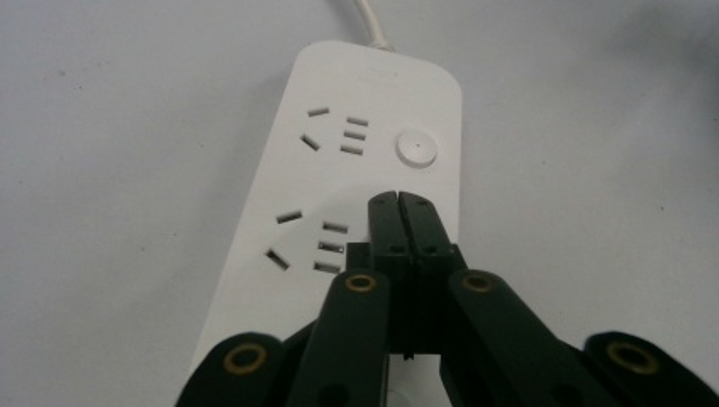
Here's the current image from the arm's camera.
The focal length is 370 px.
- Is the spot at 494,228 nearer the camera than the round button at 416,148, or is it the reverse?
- The round button at 416,148.
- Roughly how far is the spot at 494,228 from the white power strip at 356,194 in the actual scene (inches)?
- 2.7 inches.
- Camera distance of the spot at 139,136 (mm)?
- 150 millimetres.
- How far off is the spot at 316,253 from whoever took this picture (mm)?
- 107 millimetres.
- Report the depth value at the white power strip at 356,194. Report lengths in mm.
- 118 millimetres.
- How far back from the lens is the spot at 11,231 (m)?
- 0.126 metres.
